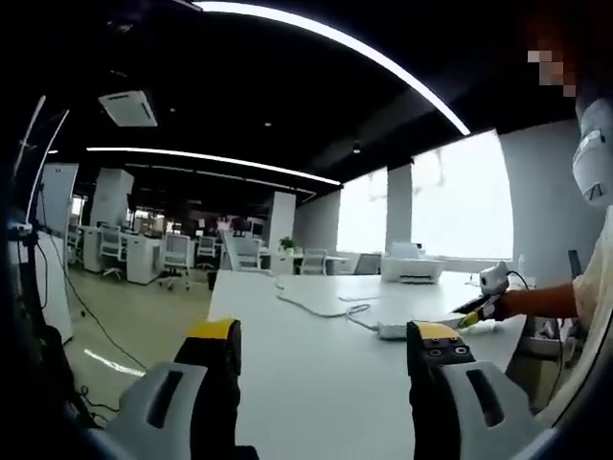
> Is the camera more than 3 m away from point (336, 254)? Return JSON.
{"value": true}
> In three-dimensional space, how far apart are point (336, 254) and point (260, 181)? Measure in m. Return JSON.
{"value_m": 2.92}
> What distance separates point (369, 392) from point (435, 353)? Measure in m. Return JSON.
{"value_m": 0.19}
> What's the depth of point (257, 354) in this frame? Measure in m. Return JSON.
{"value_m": 0.26}
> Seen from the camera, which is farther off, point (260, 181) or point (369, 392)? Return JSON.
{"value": "point (260, 181)"}
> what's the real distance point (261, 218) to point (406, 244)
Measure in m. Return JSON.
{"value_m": 5.06}
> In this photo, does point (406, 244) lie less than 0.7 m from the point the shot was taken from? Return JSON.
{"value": false}
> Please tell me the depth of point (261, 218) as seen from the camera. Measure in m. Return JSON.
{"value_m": 5.92}
